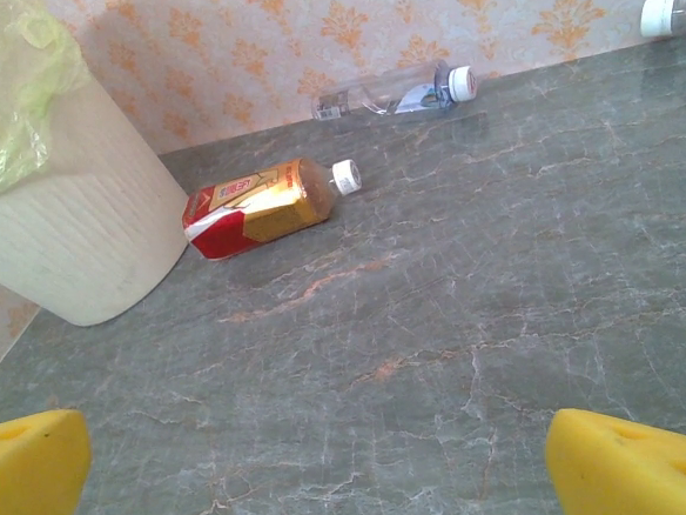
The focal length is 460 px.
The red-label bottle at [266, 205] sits 35.2 cm from the gripper's fingertips.
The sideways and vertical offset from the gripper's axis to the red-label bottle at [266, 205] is 4.7 cm to the left and 7.1 cm down.
